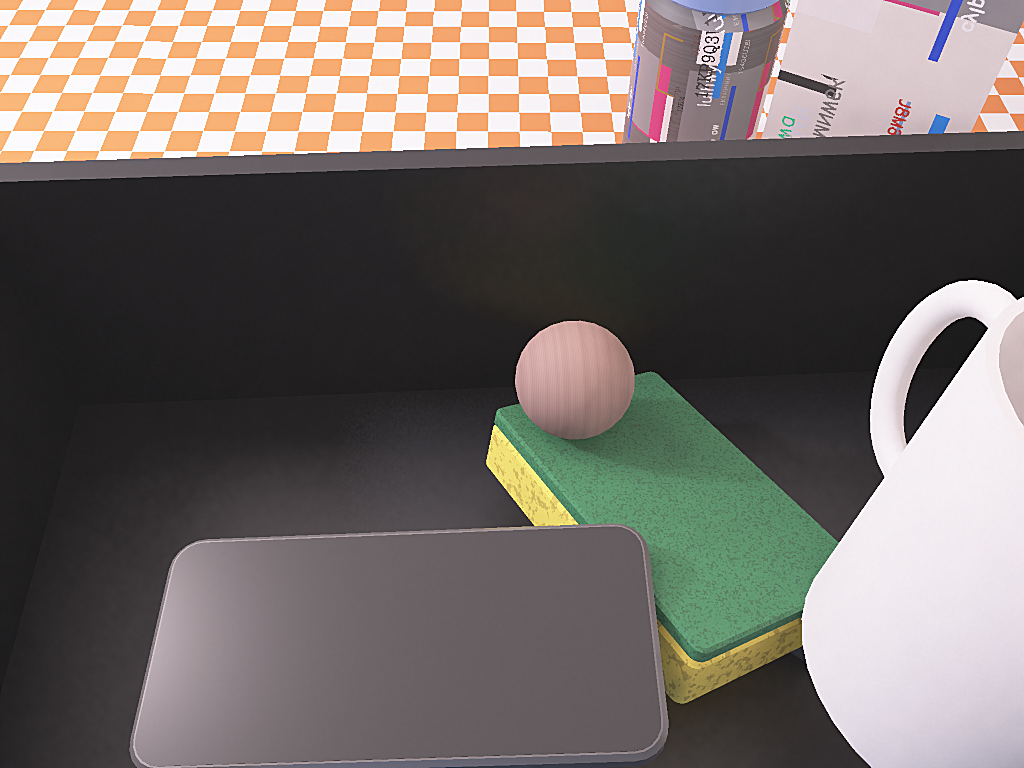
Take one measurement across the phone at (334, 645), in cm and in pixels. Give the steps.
Real span ≈ 14.1 cm
Edges: (152, 645), (659, 645)
Apparent span = 659 - 152 = 507 px
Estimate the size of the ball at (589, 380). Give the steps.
Real span ≈ 3.9 cm
Edges: (515, 380), (634, 380)
Apparent span = 634 - 515 = 119 px
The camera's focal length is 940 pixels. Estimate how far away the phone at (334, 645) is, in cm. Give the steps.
Distance = focal length * real span / apparent span = 940 * 14.1 / 507 = 26.1 cm
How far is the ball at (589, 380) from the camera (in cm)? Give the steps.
Distance = focal length * real span / apparent span = 940 * 3.9 / 119 = 30.8 cm
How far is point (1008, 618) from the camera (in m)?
0.197
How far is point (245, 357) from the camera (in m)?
0.371
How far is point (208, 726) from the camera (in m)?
0.250
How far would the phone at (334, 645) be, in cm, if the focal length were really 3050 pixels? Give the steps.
Distance = focal length * real span / apparent span = 3050 * 14.1 / 507 = 84.8 cm
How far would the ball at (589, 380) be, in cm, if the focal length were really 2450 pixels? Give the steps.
Distance = focal length * real span / apparent span = 2450 * 3.9 / 119 = 80.3 cm
